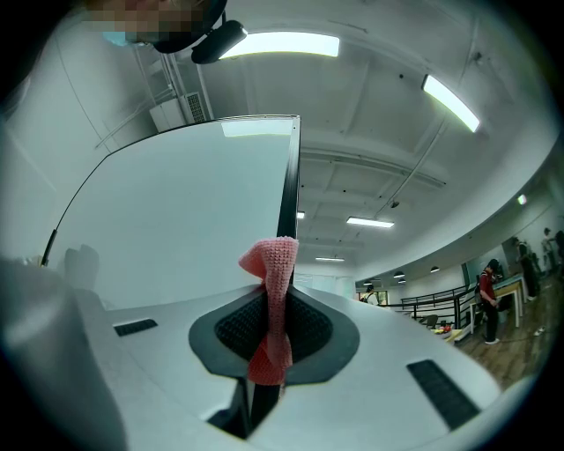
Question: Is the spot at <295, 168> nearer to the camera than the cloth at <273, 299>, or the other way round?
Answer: The cloth at <273, 299>.

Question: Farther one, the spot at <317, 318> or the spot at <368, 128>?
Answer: The spot at <368, 128>.

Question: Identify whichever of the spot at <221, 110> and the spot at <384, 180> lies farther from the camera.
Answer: The spot at <384, 180>.

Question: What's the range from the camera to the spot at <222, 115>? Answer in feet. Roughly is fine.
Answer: ~5 ft.

